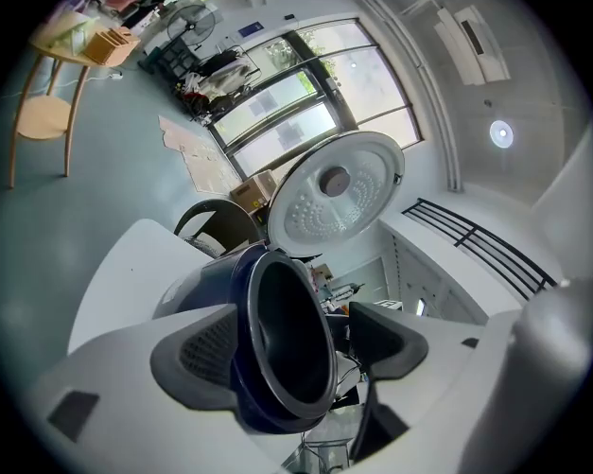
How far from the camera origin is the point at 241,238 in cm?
93.8

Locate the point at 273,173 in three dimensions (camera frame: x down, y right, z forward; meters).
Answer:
(-1.464, -0.521, 3.138)

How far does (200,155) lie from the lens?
1.865 m

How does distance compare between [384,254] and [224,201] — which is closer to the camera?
[224,201]

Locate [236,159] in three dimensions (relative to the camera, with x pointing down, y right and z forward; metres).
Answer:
(-1.788, -1.368, 2.938)

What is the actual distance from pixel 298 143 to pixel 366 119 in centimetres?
174.4

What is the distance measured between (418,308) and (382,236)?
82.93 inches

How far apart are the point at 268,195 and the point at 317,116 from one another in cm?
210.3

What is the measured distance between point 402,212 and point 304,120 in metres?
3.394

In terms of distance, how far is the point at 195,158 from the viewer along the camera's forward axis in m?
1.715

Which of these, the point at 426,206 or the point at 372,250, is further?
the point at 372,250

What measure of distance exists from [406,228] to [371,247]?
1380mm

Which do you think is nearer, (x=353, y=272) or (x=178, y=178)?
(x=178, y=178)

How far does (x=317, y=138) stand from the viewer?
2.827 metres

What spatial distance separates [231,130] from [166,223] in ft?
9.177

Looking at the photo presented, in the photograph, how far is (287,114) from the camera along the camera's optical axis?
2.539m

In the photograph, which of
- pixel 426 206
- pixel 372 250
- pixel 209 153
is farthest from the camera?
pixel 372 250

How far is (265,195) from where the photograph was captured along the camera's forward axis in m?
2.504

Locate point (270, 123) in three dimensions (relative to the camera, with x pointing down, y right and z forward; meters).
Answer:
(-2.460, -0.567, 2.611)

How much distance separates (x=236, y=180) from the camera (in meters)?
2.840

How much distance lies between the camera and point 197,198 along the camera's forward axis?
1.496 meters

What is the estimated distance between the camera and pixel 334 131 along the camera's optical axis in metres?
2.763

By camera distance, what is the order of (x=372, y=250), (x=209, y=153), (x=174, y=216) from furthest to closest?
(x=372, y=250) > (x=209, y=153) > (x=174, y=216)
